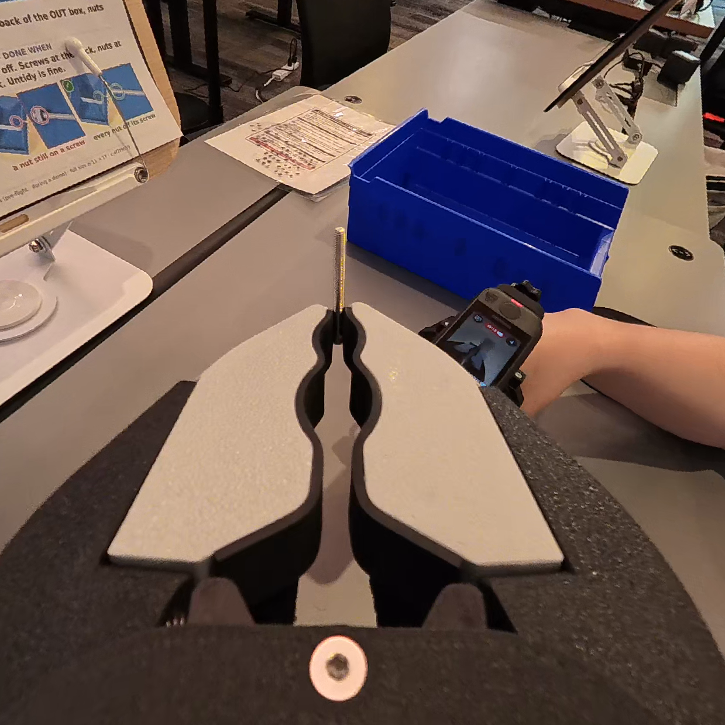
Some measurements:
(1) How far away from the viewer does the spot at column 106, row 303 sit?
Solution: 440 mm
(2) Could you work out the distance between the spot at column 117, row 256 and the spot at column 344, row 418?
Solution: 298 mm
(3) Does the camera see the spot at column 67, row 251 from a shorter distance than the spot at column 636, row 187?
Solution: Yes
(4) Let me know the depth of the spot at column 117, row 256.
Solution: 481 mm
(5) distance camera the spot at column 55, row 86
Solution: 301 mm
(6) Which is closest to the camera between the spot at column 350, row 338 and the spot at column 344, row 418?
Solution: The spot at column 350, row 338
(7) What is the direct line distance between the spot at column 350, row 338 and the spot at column 106, row 303?
Solution: 406 mm
(8) Estimate, in the real 3D scene, the distance from the spot at column 67, row 251 to the spot at column 55, row 86.
Solution: 211 mm
